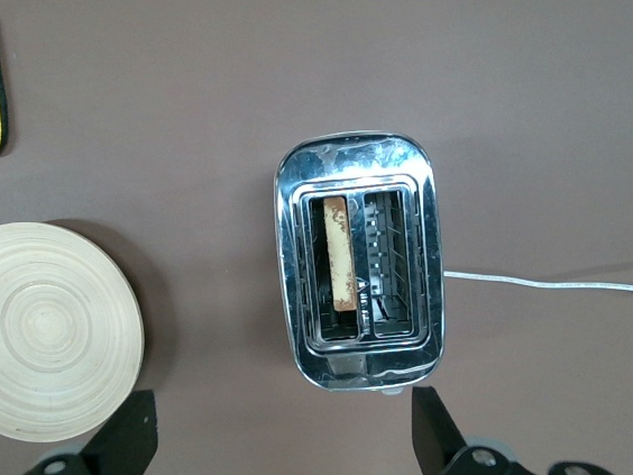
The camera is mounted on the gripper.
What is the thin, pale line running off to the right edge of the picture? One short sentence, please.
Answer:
It is a power cord.
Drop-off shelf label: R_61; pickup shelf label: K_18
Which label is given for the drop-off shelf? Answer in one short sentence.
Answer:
The drop-off shelf label is R_61.
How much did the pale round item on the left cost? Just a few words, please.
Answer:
Can't tell from the photo.
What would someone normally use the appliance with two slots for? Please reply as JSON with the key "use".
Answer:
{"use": "toasting slices of bread"}
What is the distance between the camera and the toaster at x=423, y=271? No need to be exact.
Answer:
42 centimeters
